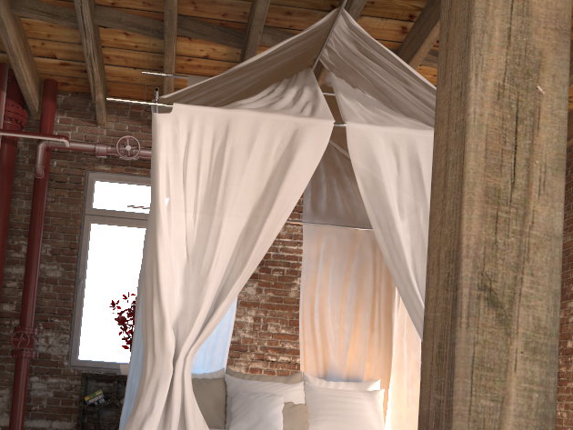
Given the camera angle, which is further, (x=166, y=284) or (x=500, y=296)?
(x=166, y=284)

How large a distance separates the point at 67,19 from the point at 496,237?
4.64 m

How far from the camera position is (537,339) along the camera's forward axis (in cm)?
213

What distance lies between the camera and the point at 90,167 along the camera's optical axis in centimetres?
732

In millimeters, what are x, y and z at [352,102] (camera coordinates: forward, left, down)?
(4362, -342, -586)

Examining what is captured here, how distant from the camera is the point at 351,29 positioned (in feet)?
13.8

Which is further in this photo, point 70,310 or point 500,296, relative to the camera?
point 70,310

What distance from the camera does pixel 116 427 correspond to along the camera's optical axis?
270 inches

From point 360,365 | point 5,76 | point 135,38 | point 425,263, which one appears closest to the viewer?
point 425,263

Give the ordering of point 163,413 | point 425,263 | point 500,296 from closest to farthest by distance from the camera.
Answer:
point 500,296
point 163,413
point 425,263

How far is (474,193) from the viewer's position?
2193 millimetres

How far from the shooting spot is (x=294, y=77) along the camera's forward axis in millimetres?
4668

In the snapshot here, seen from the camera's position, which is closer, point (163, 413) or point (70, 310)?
point (163, 413)

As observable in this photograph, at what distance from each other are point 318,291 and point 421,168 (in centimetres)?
228

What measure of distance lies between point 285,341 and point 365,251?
149 centimetres

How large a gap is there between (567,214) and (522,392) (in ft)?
17.7

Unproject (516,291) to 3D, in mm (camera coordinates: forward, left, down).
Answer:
(2153, -613, 205)

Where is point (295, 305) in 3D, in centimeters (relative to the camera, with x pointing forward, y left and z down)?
(734, -8, 83)

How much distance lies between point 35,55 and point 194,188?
3.53 meters

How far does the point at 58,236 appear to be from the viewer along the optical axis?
7.14 m

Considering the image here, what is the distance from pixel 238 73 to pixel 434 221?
6.60 feet

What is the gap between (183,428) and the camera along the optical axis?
366 cm

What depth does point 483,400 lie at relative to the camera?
2.08m
